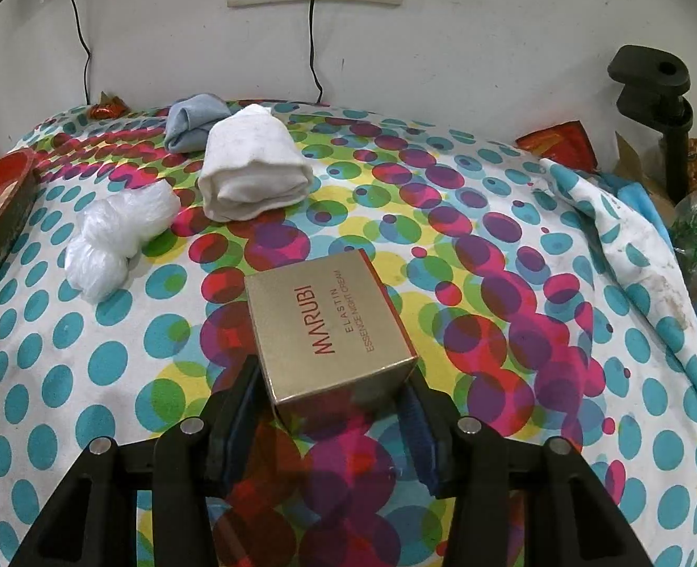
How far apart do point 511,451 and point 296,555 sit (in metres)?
0.079

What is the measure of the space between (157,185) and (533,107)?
0.318m

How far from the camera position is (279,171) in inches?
6.48

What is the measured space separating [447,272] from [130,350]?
0.538 feet

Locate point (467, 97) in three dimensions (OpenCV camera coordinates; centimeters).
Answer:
(11.5, -17.5, 25.4)

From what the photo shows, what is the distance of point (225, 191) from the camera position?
0.158m

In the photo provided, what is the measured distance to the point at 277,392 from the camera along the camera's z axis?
79 millimetres

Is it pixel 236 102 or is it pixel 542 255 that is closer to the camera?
pixel 542 255

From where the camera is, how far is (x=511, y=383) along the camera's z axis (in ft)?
0.413

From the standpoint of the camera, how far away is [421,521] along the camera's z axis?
0.091 meters

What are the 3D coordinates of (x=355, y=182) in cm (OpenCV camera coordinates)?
(0.5, -6.8, 21.1)

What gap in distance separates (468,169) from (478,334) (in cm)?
15.0

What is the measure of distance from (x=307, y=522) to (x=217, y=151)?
179 mm

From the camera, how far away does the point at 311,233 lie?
17.7cm

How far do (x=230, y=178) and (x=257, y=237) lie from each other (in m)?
0.037

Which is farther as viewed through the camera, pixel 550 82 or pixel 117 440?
pixel 550 82

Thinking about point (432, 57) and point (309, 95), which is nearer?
point (432, 57)

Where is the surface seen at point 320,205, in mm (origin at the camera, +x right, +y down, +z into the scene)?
(-17, -47, 193)

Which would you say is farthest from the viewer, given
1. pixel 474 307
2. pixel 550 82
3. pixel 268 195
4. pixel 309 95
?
pixel 309 95

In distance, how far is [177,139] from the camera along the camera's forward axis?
208 mm

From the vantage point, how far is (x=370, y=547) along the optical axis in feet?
0.277

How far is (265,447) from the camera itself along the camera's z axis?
0.350 feet

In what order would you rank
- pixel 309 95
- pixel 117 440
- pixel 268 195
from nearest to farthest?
pixel 117 440, pixel 268 195, pixel 309 95
